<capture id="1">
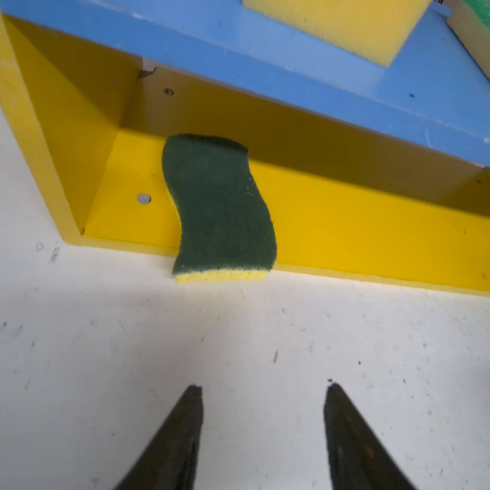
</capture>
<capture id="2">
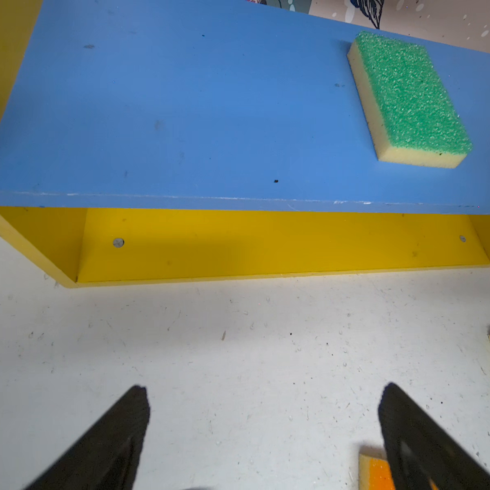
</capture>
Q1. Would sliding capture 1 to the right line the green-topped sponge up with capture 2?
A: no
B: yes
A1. B

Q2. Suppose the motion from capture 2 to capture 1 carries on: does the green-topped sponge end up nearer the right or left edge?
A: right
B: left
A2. B

